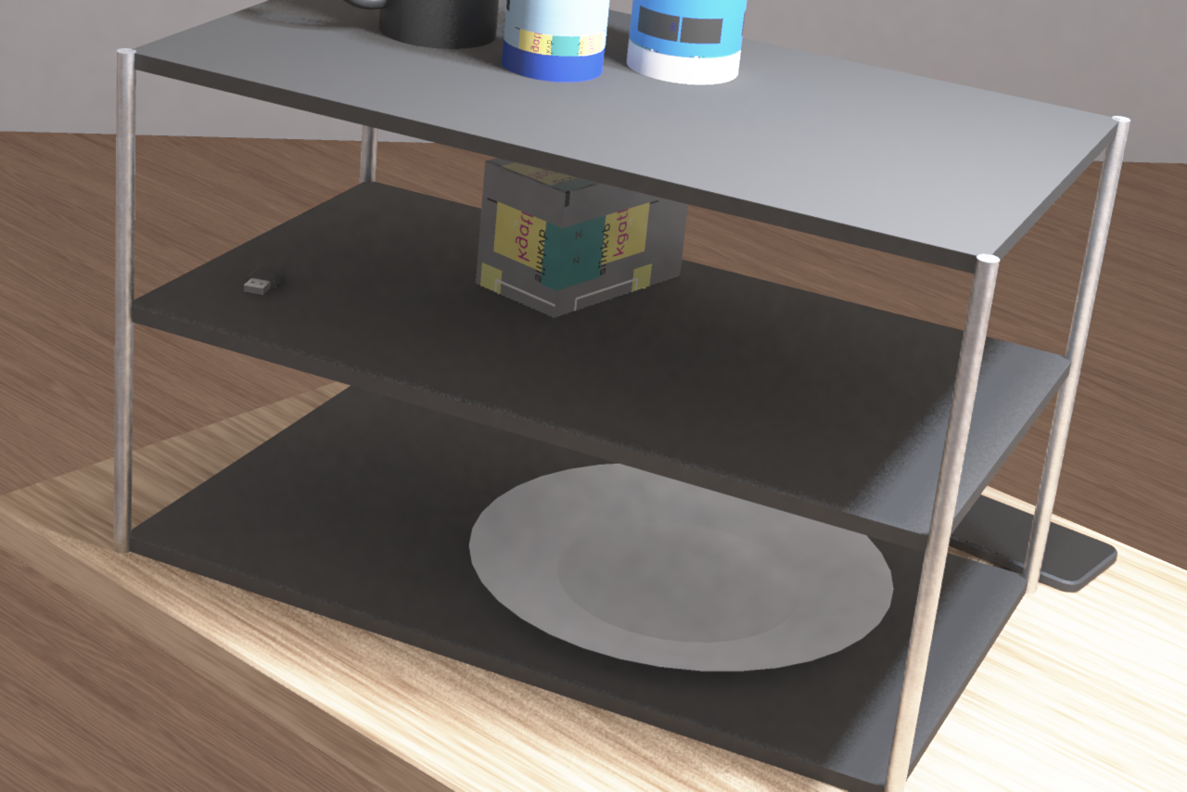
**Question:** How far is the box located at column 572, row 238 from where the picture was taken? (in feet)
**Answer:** 4.4 ft.

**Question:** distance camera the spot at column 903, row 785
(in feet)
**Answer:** 3.9 ft.

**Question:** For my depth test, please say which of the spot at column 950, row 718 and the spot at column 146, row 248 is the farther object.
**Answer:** The spot at column 146, row 248.

